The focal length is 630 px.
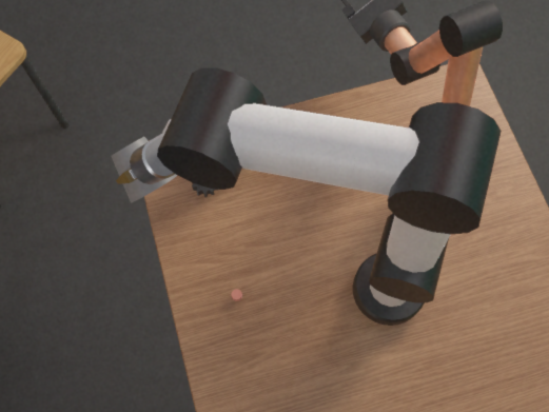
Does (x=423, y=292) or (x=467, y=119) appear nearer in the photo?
(x=467, y=119)

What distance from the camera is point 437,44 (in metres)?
0.99

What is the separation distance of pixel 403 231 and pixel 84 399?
4.997ft

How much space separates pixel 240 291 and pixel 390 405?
1.073 ft

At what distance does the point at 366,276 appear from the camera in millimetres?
1123

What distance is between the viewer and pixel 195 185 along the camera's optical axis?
47.56 inches

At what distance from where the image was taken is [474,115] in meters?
0.66

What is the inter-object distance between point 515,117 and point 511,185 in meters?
1.25

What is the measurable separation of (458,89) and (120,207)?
1500 millimetres

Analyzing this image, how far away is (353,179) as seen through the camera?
690mm

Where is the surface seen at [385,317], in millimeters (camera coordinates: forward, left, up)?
(1095, -194, -196)

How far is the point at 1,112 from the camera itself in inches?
93.43

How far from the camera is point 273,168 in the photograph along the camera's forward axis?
0.72 meters

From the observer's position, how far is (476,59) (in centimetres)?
95.2

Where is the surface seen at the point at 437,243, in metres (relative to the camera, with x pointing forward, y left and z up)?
(0.800, -0.208, -0.048)

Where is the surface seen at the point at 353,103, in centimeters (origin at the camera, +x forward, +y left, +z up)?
(129.7, -16.2, 21.0)

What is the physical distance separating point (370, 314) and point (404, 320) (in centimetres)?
6.0

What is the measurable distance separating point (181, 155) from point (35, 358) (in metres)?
1.57

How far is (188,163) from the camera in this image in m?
0.73
